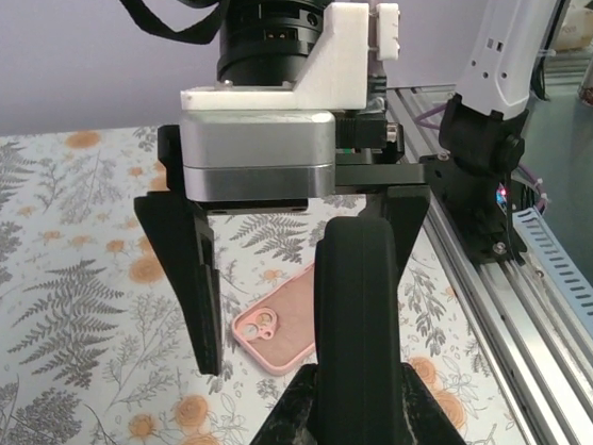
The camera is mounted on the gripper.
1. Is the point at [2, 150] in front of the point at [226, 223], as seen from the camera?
No
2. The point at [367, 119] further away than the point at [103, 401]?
No
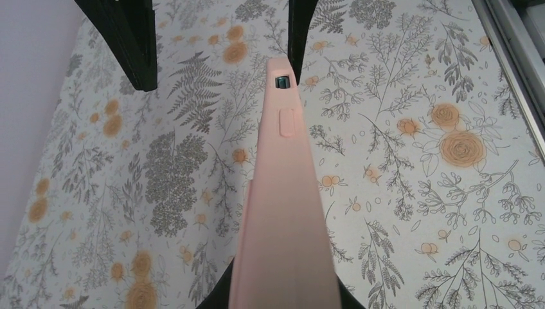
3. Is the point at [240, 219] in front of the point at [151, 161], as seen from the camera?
Yes
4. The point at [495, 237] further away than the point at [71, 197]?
No
